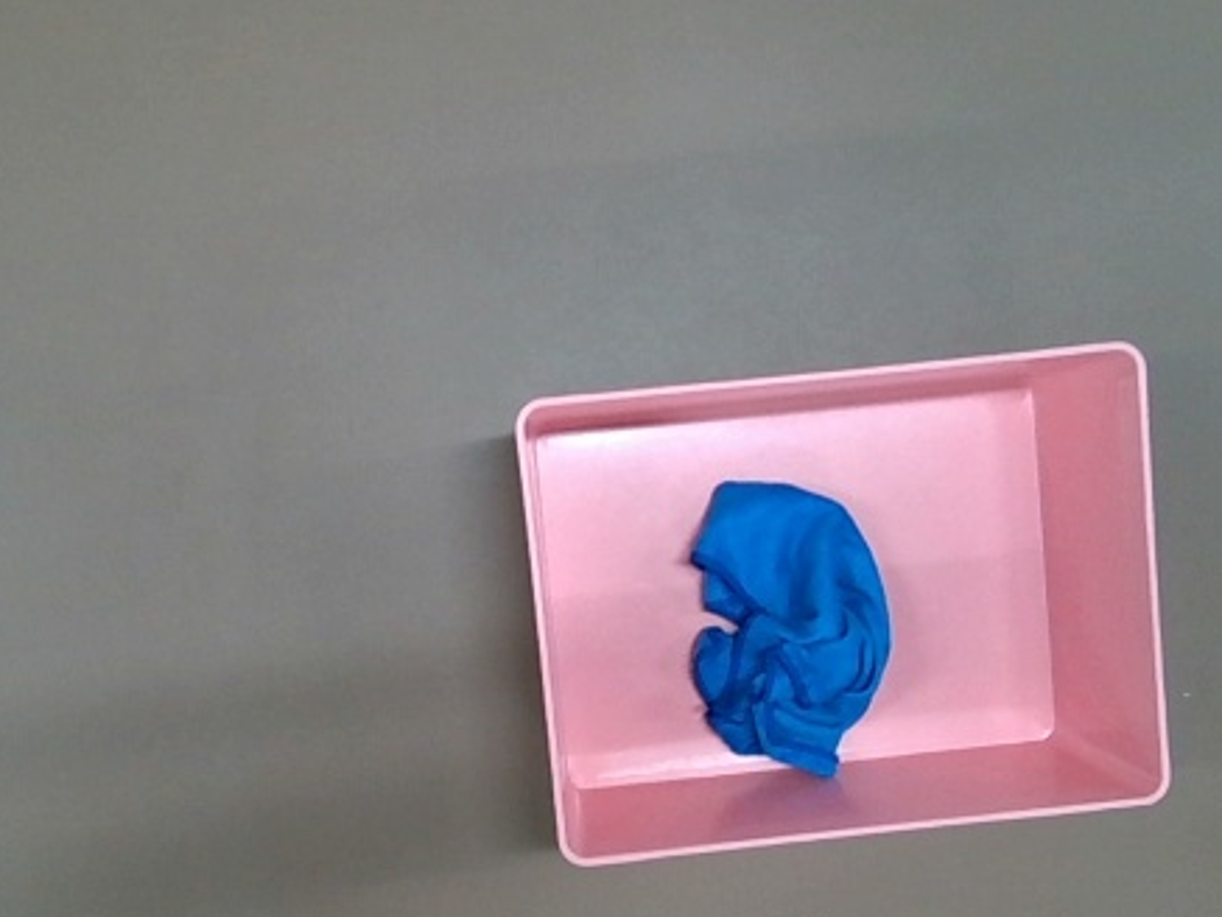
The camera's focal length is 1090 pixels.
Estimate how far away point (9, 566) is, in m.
0.649
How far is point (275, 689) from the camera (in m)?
0.657
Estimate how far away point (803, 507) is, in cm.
63.6
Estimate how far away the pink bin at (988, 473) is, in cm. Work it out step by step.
Real size ≈ 33.5 cm
Opposite edges: (542, 634), (1154, 574)
Apparent size = √((1154 − 542)² + (634 − 574)²) = 615 px
Depth = focal length × real size ÷ apparent size = 1090 × 33.5 ÷ 615 = 59.4 cm
